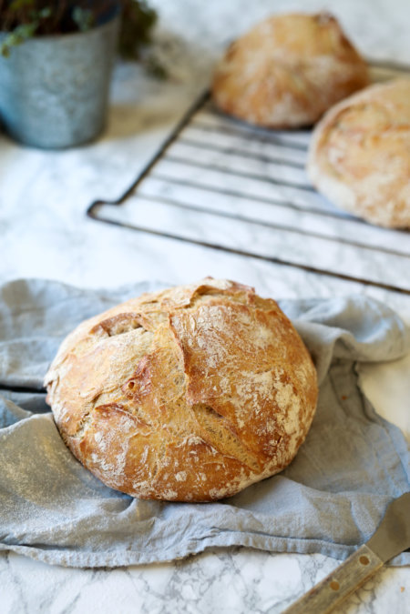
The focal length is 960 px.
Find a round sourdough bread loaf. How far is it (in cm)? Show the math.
Position in the image: (184, 391)
Edges: (51, 406), (315, 378)
Span in pixels = sqrt((315 - 51)^2 + (406 - 378)^2) = 265 px
True span: about 19.5 cm
Distance = focal length * true span / span in pixels = 960 * 19.5 / 265 = 70.6 cm
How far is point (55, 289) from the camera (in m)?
0.868
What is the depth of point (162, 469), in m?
0.685
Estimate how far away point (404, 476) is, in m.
0.733
